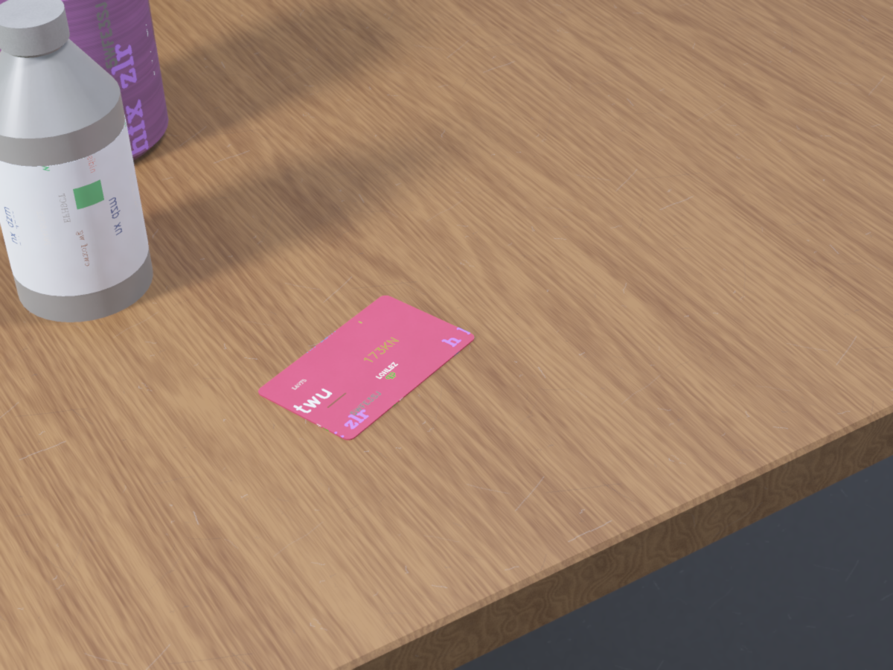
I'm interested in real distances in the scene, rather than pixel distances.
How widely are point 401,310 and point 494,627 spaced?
182mm

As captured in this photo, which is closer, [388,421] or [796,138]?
[388,421]

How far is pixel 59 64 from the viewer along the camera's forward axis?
2.376ft

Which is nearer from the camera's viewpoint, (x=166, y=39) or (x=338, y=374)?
(x=338, y=374)

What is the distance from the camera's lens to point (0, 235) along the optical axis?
84.1cm

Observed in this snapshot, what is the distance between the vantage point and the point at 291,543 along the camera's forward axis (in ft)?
2.18

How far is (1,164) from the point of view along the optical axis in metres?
0.74

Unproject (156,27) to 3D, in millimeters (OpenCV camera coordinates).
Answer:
(-170, -180, 1005)

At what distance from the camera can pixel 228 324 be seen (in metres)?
0.78

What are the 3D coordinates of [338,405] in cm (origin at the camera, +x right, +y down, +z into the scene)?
(-4.6, 3.0, 72.8)

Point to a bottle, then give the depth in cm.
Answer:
(65,173), 73.5 cm

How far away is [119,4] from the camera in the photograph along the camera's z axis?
83.4 centimetres

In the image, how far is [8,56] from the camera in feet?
2.37

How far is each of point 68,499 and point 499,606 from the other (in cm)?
18.2

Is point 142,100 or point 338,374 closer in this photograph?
point 338,374

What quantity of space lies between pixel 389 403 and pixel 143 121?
241 mm

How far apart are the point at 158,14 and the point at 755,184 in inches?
15.06

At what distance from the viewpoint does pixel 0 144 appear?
2.395ft
